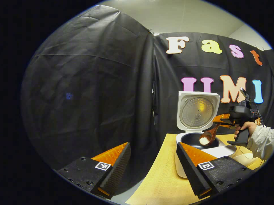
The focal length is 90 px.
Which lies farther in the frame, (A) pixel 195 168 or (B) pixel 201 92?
(B) pixel 201 92

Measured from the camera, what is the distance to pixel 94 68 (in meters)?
0.358

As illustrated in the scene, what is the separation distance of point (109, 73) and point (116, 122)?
1.024ft

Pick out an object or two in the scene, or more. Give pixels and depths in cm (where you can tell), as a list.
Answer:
- wooden table [159, 182]
- lid [198, 110]: 38.5 cm
- rice cooker [178, 165]
- spoon [208, 138]

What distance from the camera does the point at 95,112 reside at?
0.400 meters

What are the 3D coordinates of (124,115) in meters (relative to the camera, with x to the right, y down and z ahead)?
(-0.082, 0.095, 0.572)

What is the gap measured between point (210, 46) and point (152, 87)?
825 mm

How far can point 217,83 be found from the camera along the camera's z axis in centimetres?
56.0

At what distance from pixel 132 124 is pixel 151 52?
2.556ft

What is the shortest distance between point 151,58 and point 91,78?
65.6cm

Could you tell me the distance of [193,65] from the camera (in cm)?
68.1

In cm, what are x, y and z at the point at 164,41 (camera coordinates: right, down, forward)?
(28.5, -82.5, 81.9)

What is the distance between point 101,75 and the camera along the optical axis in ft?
1.304

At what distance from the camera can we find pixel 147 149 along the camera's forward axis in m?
0.846

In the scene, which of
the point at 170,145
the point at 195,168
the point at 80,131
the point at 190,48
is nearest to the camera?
the point at 195,168

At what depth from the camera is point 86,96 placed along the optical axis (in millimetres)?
354

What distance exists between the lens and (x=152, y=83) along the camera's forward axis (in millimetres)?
843

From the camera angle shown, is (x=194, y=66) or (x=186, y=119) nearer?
(x=186, y=119)
